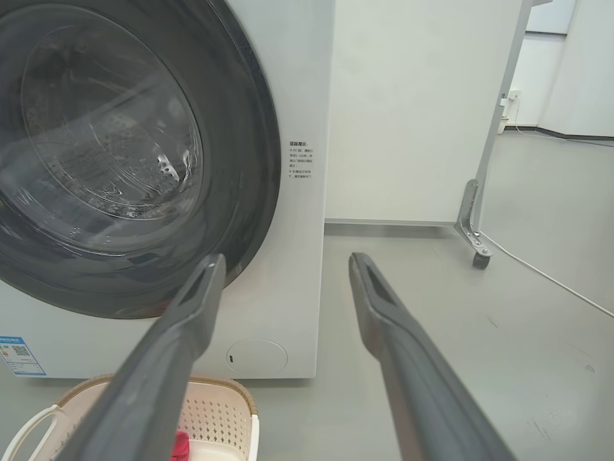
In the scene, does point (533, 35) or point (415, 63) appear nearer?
point (415, 63)

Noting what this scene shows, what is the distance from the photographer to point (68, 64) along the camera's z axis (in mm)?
382

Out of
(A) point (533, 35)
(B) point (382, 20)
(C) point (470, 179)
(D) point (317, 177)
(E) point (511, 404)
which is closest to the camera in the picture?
(D) point (317, 177)

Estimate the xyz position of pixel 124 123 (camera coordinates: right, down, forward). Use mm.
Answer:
(-246, -145, 423)

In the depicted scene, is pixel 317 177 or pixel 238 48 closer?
pixel 238 48

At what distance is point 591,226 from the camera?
125.5cm

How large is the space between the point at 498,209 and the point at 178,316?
161.3 cm

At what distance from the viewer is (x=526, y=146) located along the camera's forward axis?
8.812 ft

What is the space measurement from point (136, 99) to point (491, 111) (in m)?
0.941

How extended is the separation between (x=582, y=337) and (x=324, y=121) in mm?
794

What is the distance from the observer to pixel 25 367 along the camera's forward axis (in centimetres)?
55.4

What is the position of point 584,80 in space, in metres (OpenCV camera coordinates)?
(2.439, -1.318, 2.796)

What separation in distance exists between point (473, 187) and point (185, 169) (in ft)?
3.097

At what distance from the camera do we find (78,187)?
457mm

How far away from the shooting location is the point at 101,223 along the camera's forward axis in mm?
460

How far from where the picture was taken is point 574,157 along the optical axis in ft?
7.658

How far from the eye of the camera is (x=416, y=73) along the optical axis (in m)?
0.878
